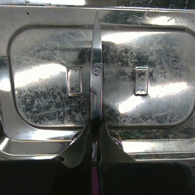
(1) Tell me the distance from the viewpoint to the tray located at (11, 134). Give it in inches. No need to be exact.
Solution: That's 6 inches.
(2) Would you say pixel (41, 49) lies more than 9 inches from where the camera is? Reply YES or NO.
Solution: NO
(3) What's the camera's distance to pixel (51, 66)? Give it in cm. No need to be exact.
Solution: 15 centimetres from the camera.
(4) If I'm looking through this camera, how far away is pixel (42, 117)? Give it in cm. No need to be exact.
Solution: The depth is 16 centimetres.
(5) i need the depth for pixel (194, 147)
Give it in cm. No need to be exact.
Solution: Maybe 16 centimetres.
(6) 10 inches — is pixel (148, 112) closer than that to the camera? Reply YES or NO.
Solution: YES
